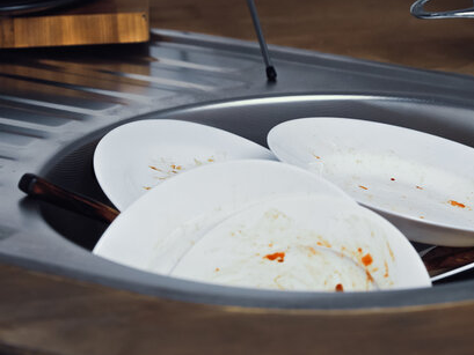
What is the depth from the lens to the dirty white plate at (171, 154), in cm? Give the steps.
Edges: (109, 200), (267, 148)
Actual size parallel to the image plane: about 13.8 cm
Size in pixels = sqrt((267 - 109)^2 + (200 - 148)^2) = 166 px
Focal length: about 1660 px
Depth = focal length * actual size / size in pixels = 1660 * 13.8 / 166 = 138.0 cm
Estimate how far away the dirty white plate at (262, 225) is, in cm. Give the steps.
Edges: (93, 248), (425, 267)
Actual size parallel to the image plane: about 25.6 cm
Size in pixels = sqrt((425 - 93)^2 + (267 - 248)^2) = 333 px
Depth = focal length * actual size / size in pixels = 1660 * 25.6 / 333 = 127.6 cm
